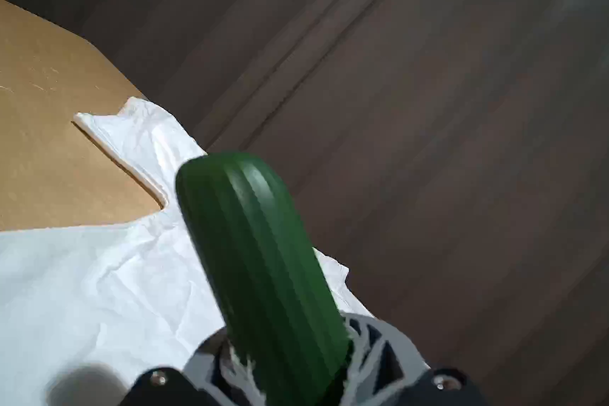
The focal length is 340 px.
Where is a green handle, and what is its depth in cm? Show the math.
Location: (261, 291)
Edges: (213, 154), (318, 405)
Span in pixels = √((318 − 213)² + (405 − 154)²) = 272 px
Physical span ≈ 7.2 cm
Depth = focal length × physical span ÷ span in pixels = 340 × 7.2 ÷ 272 = 9.0 cm
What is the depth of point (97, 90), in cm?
35.0
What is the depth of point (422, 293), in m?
1.050
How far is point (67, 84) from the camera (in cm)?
29.9
